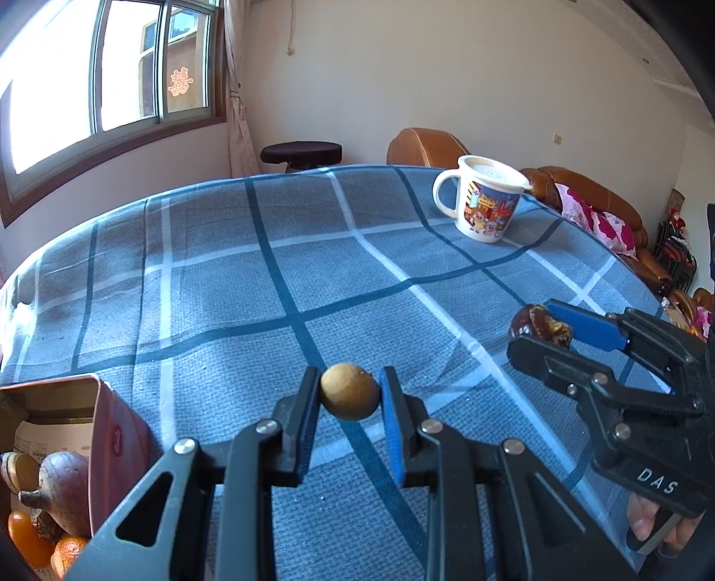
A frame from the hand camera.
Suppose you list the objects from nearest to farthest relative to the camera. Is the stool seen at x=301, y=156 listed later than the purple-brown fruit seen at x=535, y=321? Yes
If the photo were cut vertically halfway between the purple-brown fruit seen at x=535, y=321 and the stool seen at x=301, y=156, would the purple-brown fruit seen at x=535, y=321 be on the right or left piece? Right
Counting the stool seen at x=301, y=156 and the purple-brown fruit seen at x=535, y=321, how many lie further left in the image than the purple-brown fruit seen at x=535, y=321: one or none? One
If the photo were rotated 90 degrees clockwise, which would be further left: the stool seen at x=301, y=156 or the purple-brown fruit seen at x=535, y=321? The purple-brown fruit
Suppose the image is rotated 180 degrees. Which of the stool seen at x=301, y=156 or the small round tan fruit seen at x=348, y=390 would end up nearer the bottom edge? The stool
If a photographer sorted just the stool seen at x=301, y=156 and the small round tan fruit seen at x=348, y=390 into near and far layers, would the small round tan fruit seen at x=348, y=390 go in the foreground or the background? The foreground
